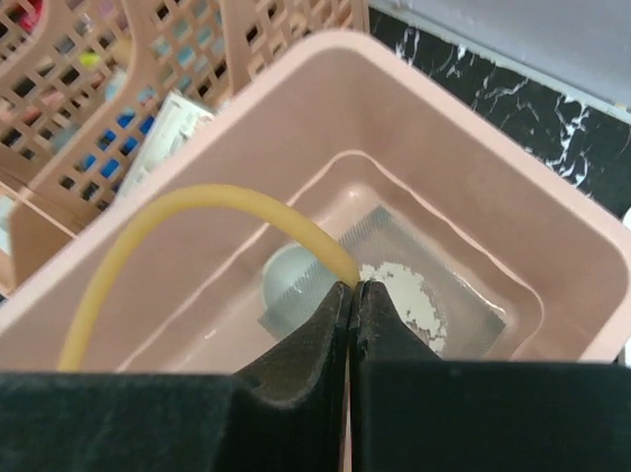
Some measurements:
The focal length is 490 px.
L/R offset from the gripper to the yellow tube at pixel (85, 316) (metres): 0.136 left
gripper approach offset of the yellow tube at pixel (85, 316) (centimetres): 4.0
